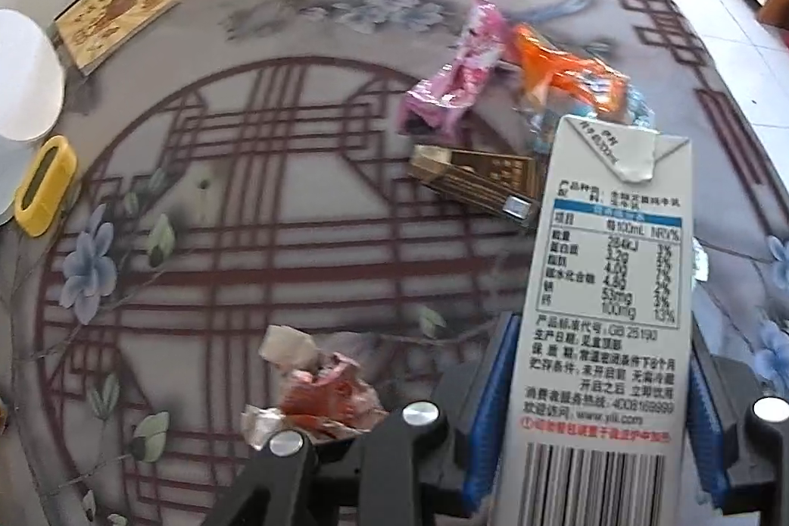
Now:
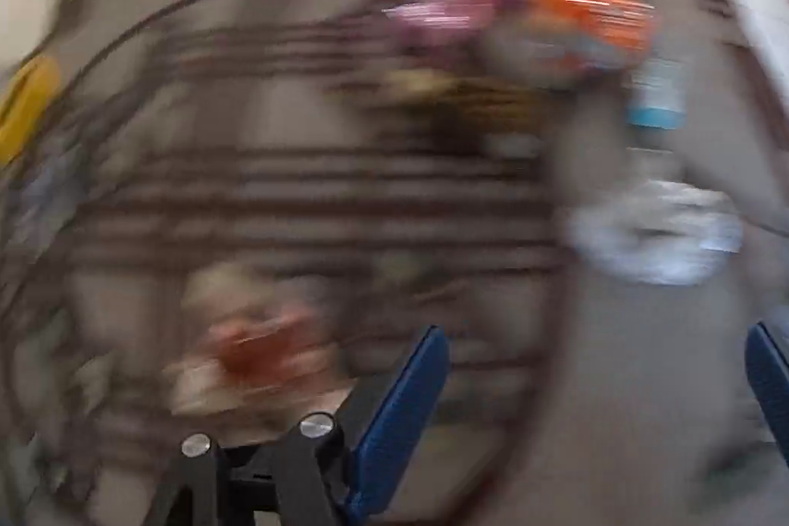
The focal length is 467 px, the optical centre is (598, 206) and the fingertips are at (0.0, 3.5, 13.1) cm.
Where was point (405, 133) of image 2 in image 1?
[425, 199]
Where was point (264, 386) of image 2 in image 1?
[323, 425]
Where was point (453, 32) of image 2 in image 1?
[459, 106]
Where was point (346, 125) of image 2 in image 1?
[370, 195]
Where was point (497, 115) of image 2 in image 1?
[507, 179]
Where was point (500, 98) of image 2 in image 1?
[508, 163]
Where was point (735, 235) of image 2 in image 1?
[721, 265]
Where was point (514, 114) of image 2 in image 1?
[522, 176]
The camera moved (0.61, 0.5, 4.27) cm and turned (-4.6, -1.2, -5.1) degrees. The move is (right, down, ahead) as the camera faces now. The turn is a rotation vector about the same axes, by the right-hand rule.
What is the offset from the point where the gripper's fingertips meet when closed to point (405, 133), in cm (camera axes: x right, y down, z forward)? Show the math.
Match in image 1: (425, 199)
Lens distortion: too large to triangulate
Estimated depth ≈ 26.3 cm
Right of the camera ≈ -11.7 cm
Down from the camera ≈ -4.4 cm
Offset = (right, down, depth) − fingertips = (-11.7, -4.4, 26.3) − (0.0, 3.5, 13.1) = (-11.7, -7.9, 13.2) cm
If I closed now, would that point be between the fingertips? no
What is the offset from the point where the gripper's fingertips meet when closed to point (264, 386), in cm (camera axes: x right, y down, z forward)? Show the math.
Match in image 1: (323, 425)
Lens distortion: too large to triangulate
Estimated depth ≈ 14.0 cm
Right of the camera ≈ -13.3 cm
Down from the camera ≈ 7.2 cm
Offset = (right, down, depth) − fingertips = (-13.3, 7.2, 14.0) − (0.0, 3.5, 13.1) = (-13.3, 3.7, 0.9) cm
If I closed now, would that point be between the fingertips? no
